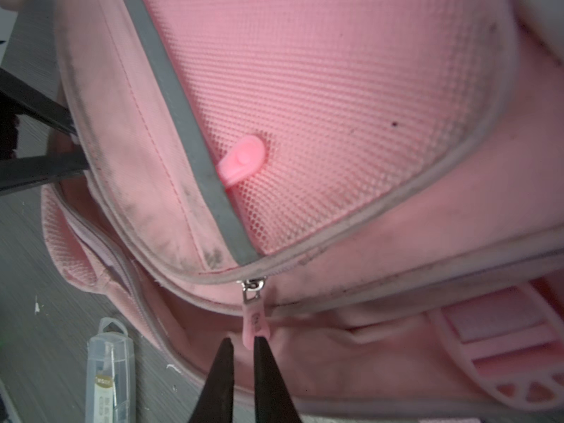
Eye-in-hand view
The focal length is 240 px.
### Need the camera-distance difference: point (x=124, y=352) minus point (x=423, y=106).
Point (x=124, y=352) sits 11.4 centimetres further back.

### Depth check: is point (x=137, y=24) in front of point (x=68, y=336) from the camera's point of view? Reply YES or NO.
YES

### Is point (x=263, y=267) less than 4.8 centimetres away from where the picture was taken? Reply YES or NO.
NO

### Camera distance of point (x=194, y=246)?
It's about 9.5 centimetres away.

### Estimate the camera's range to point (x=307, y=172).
Looks like 7.9 centimetres.

